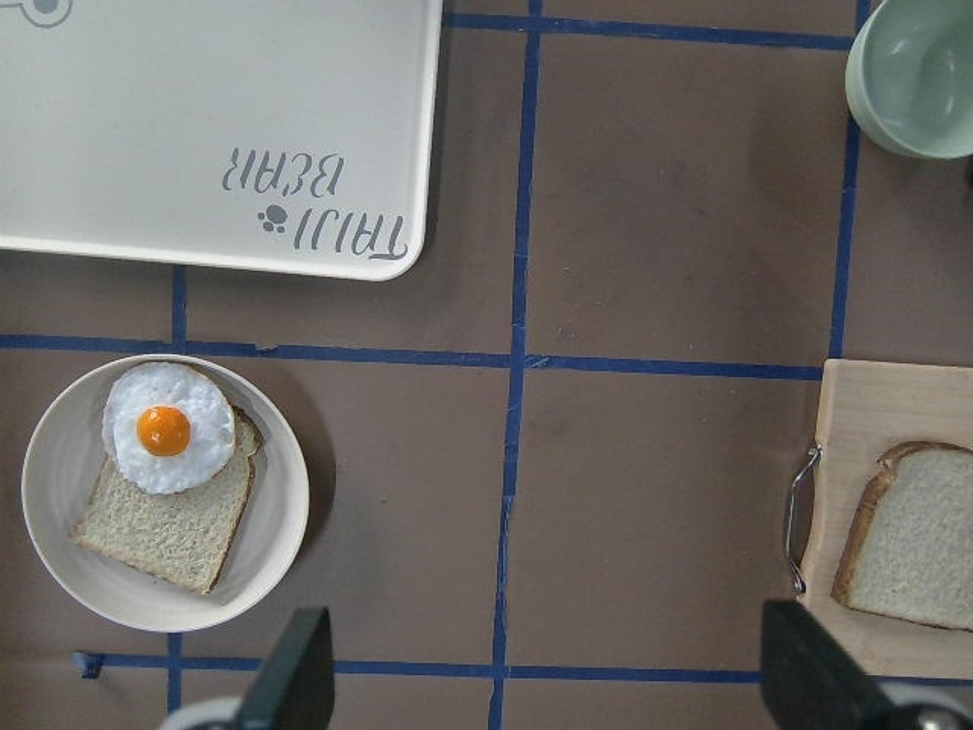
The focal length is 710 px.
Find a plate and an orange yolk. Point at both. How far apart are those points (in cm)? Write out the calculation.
Plate: pixel (66, 452), depth ≈ 50.0 cm
Orange yolk: pixel (163, 425), depth ≈ 47.5 cm
Gap in the image plane ≈ 8.4 cm
Depth gap = 50.0 - 47.5 = 2.5 cm
Total distance = sqrt(gap in the image plane^2 + depth gap^2) = sqrt(8.4^2 + 2.5^2) = 8.8 cm
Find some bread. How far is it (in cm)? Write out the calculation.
Pixel: (906, 566)
Opposite edges: (902, 443), (902, 618)
Apparent size = 618 - 443 = 175 px
Real size ≈ 13.3 cm
Distance = focal length * real size / apparent size = 710 * 13.3 / 175 = 54.0 cm
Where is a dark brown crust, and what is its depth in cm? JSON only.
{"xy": [884, 479], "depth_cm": 51.0}
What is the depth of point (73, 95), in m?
0.487
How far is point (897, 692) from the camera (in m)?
0.537
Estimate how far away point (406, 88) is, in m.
0.493
